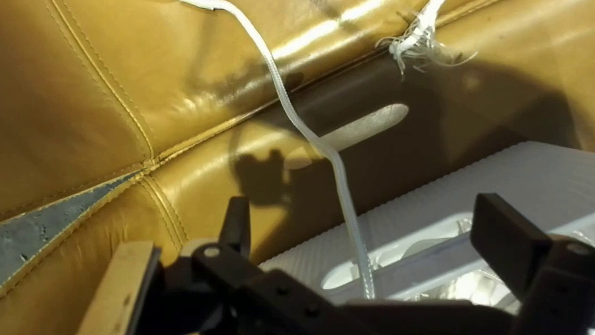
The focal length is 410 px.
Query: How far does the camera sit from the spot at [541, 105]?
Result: It's 31.8 centimeters away.
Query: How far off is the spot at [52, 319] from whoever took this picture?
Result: Its depth is about 22.5 centimeters.
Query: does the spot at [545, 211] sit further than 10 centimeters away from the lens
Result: yes
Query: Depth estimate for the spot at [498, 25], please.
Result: It's about 30.3 centimeters away.
